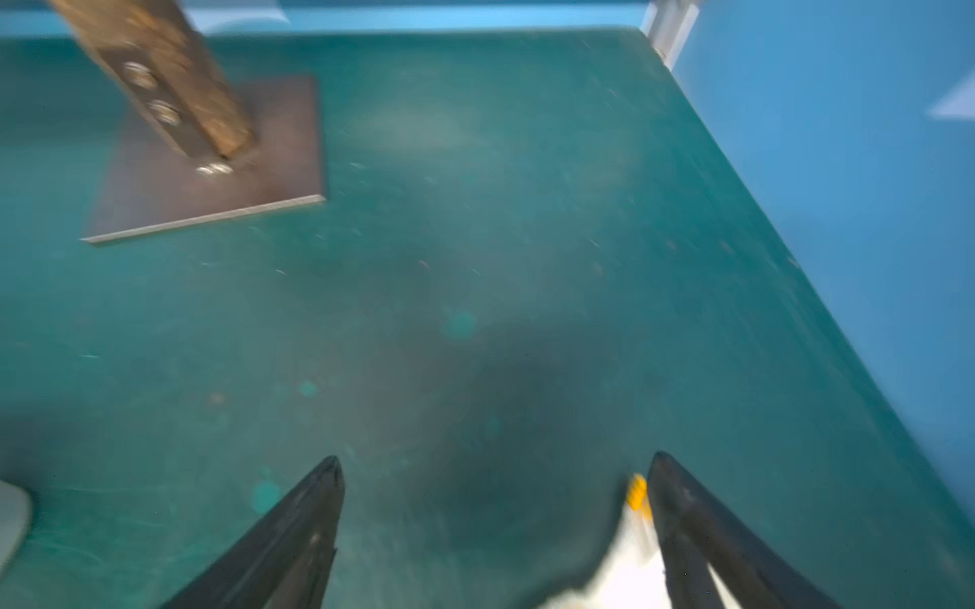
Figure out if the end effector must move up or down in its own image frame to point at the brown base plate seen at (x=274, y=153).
up
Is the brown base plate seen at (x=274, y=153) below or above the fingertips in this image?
above
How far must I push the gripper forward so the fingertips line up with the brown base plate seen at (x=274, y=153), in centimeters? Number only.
21.9
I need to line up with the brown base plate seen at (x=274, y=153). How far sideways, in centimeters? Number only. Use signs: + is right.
-16.8
